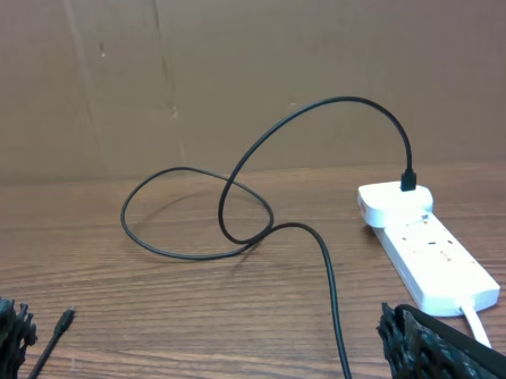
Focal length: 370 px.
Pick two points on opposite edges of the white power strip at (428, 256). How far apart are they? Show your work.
Real span ≈ 17.6 cm
Opposite edges: (376, 185), (483, 329)
Span in the image = √((483 - 376)² + (329 - 185)²) = 179 px
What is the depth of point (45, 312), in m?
0.376
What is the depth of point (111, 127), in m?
0.640
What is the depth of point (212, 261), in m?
0.420
